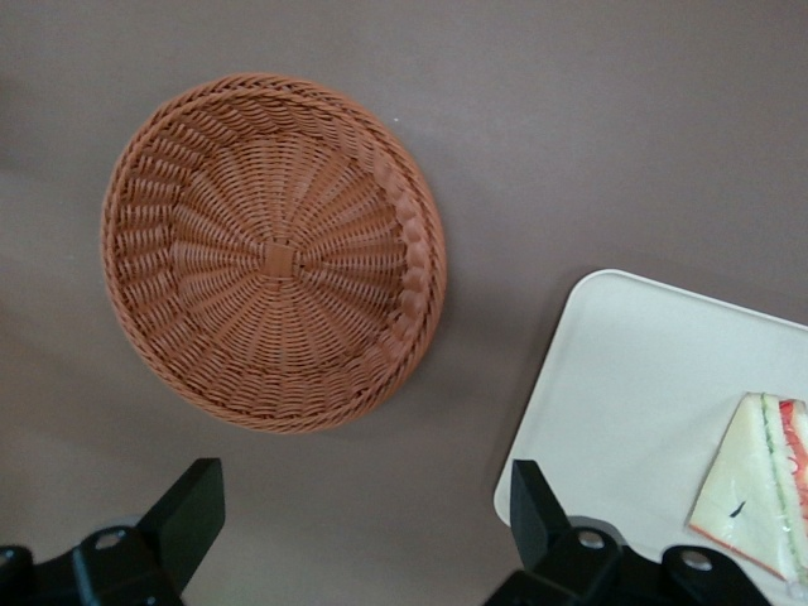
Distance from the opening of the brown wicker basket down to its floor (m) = 0.046 m
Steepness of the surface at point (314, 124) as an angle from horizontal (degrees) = 65 degrees
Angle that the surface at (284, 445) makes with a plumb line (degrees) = 90 degrees
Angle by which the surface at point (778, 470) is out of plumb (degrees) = 55 degrees
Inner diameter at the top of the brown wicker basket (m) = 0.274 m
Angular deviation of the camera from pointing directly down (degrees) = 14 degrees
